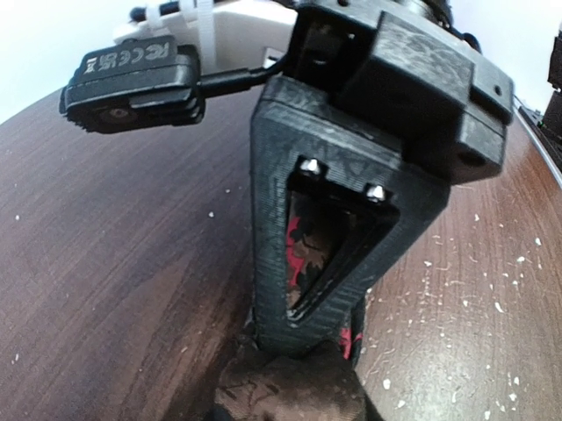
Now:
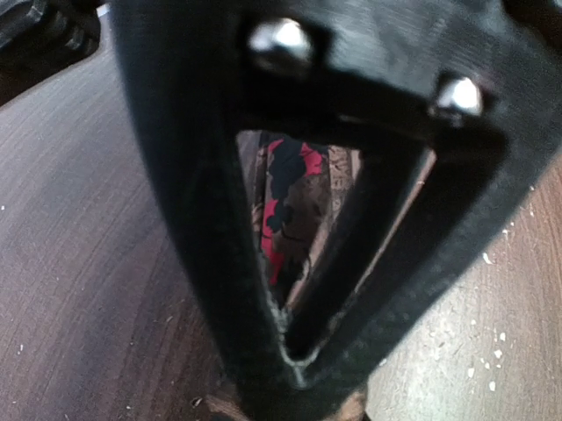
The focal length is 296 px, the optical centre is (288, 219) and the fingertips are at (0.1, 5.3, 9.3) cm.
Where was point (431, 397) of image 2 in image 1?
out of view
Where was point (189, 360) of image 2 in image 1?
[202, 392]
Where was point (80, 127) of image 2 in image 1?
[105, 155]
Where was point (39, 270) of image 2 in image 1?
[48, 284]
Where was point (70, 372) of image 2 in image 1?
[68, 391]
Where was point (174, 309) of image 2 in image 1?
[190, 340]
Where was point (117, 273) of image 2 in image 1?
[132, 298]
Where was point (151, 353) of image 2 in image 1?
[161, 382]
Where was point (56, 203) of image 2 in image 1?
[74, 222]
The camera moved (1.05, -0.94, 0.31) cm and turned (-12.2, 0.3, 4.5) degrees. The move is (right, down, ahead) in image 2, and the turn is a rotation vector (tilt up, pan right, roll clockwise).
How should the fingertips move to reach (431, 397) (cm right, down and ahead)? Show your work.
In image 1: out of view, so can't triangulate
Depth ≈ 9.1 cm
Right of the camera ≈ 5.6 cm
Down from the camera ≈ 6.9 cm
Offset = (right, down, depth) - fingertips = (5.6, 6.9, 9.1) - (0.1, 5.3, 9.3) = (5.5, 1.6, -0.2) cm
Between the fingers? no
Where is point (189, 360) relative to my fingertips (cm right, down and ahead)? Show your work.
In image 1: (202, 392)
Lens distortion: too large to triangulate
Depth ≈ 10.2 cm
Right of the camera ≈ -3.9 cm
Down from the camera ≈ 5.5 cm
Offset = (right, down, depth) - fingertips = (-3.9, 5.5, 10.2) - (0.1, 5.3, 9.3) = (-4.0, 0.2, 0.9) cm
Between the fingers? maybe
